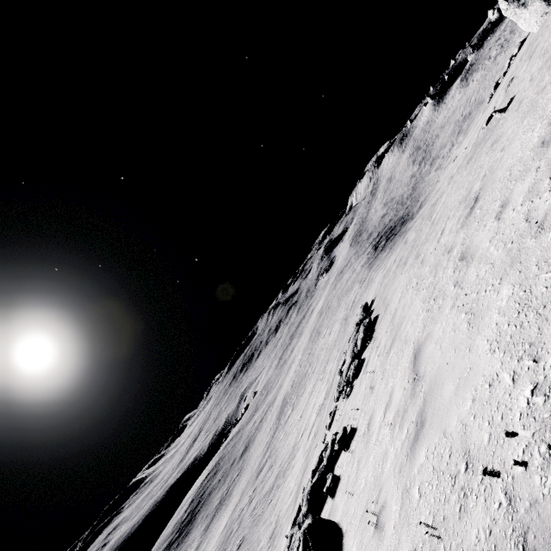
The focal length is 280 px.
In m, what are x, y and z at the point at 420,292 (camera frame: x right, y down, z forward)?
(3.91, 0.45, 7.43)

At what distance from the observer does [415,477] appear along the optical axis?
324cm

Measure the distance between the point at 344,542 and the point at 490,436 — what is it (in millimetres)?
3865

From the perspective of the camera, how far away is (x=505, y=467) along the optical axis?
2004 millimetres

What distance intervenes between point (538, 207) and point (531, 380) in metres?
2.64

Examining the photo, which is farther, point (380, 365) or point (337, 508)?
point (380, 365)

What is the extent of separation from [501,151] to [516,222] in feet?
15.3

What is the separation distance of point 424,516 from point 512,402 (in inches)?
59.4

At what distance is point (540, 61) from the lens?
335 inches

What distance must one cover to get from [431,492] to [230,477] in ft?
184

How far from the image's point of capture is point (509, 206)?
4609mm

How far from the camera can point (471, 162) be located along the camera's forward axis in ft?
37.4

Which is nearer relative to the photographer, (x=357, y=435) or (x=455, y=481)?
(x=455, y=481)

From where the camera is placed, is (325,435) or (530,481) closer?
(530,481)

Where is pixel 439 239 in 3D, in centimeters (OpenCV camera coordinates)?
(522, -114, 877)

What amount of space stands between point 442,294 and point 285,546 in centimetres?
1719

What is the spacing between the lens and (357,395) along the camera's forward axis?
933cm

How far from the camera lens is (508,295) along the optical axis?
315 cm

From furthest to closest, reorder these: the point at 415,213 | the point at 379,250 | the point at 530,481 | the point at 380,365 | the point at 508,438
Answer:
1. the point at 379,250
2. the point at 415,213
3. the point at 380,365
4. the point at 508,438
5. the point at 530,481

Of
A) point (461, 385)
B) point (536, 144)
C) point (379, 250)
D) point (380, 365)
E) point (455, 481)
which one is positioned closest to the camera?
point (455, 481)

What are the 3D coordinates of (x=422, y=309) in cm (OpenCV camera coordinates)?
(341, 79, 641)

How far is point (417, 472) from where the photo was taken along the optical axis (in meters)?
3.25

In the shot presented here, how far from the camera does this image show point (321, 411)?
72.1 feet
